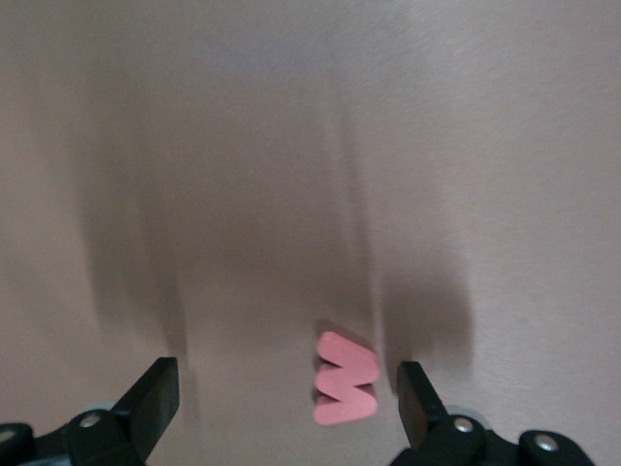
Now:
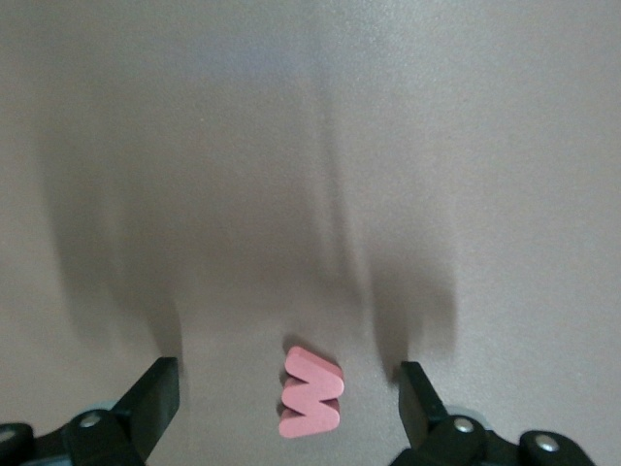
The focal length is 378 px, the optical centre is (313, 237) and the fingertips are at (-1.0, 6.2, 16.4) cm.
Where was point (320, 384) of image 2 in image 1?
[354, 368]
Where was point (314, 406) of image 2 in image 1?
[349, 391]
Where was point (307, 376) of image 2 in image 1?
[340, 360]
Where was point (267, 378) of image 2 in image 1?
[300, 364]
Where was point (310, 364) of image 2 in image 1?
[343, 348]
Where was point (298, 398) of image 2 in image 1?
[332, 383]
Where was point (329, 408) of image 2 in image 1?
[364, 393]
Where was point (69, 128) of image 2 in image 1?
[101, 131]
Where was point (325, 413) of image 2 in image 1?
[361, 398]
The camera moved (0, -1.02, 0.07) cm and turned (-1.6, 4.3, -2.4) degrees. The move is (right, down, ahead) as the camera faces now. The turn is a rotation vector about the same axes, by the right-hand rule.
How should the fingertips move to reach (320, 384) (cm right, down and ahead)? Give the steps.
Match in image 1: (354, 368)
Lens distortion: small
Without the rotation = (354, 368) rotated by (1.6, -4.3, 2.4) degrees = (320, 357)
Disparity in y = 357 - 384 = -27 px
Pixels from centre = 357 - 237 = 120 px
Depth = (focal length × move down - pixels from centre × move ahead) / disparity = (378 × (-1.02) - 120 × 0.07) / (-27) = (-385.56 - 8.4) / (-27) = -393.96 / (-27) = 14.6 cm
Right of the camera = (x - centre x) × depth / focal length = (320 - 313) × 14.6 / 378 = 0.3 cm
Down from the camera = (y - centre y) × depth / focal length = (384 - 237) × 14.6 / 378 = 5.7 cm
From the fingertips = (right, down, depth) - fingertips = (0.3, 5.7, 14.6) - (-1.0, 6.2, 16.4) = (1.3, -0.5, -1.8) cm
Is that point where the fingertips would close? yes
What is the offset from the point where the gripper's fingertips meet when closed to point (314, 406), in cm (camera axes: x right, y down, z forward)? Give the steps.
Match in image 1: (349, 391)
Lens distortion: small
Without the rotation = (349, 391) rotated by (1.6, -4.3, 2.4) degrees = (314, 379)
Disparity in y = 379 - 406 = -27 px
Pixels from centre = 379 - 237 = 142 px
Depth = (focal length × move down - pixels from centre × move ahead) / disparity = (378 × (-1.02) - 142 × 0.07) / (-27) = (-385.56 - 9.94) / (-27) = -395.5 / (-27) = 14.6 cm
Right of the camera = (x - centre x) × depth / focal length = (314 - 313) × 14.6 / 378 = 0.0 cm
Down from the camera = (y - centre y) × depth / focal length = (406 - 237) × 14.6 / 378 = 6.5 cm
From the fingertips = (right, down, depth) - fingertips = (0.0, 6.5, 14.6) - (-1.0, 6.2, 16.4) = (1.0, 0.3, -1.8) cm
Is that point where the fingertips would close? yes
